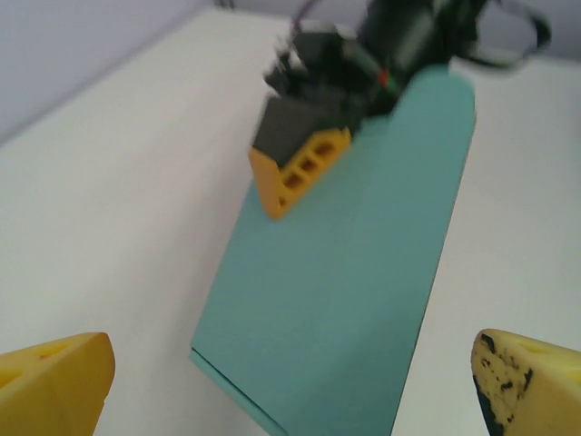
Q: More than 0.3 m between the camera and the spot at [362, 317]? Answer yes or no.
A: No
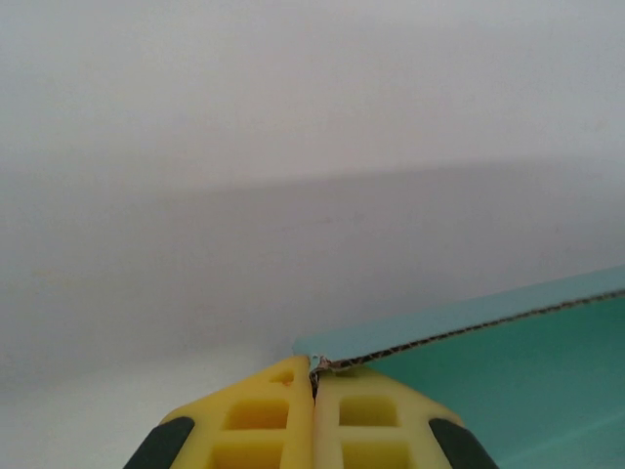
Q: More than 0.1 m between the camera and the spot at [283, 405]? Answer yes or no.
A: No
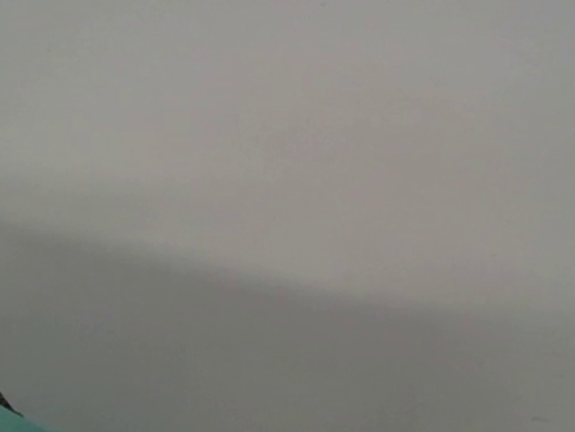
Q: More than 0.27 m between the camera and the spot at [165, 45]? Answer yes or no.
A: Yes
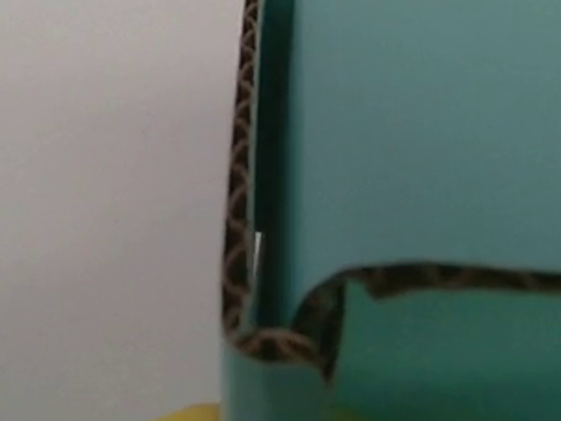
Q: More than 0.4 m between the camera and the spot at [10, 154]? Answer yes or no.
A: No
